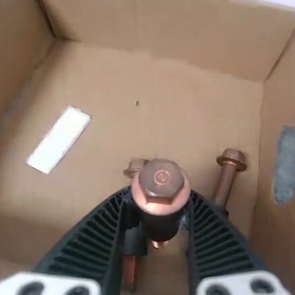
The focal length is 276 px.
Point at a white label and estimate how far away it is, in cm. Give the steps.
Position in the image: (59, 139)
Opposite edges: (36, 169), (81, 111)
Size in pixels = sqrt((81 - 36)^2 + (169 - 111)^2) = 73 px
Actual size ≈ 5.2 cm
Distance from the camera = focal length * actual size / size in pixels = 276 * 5.2 / 73 = 19.7 cm
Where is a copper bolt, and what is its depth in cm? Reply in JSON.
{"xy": [159, 184], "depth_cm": 10.5}
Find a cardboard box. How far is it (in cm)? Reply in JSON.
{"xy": [157, 92], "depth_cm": 22.4}
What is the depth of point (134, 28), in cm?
21.2
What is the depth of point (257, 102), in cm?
22.9
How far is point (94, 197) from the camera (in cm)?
18.3
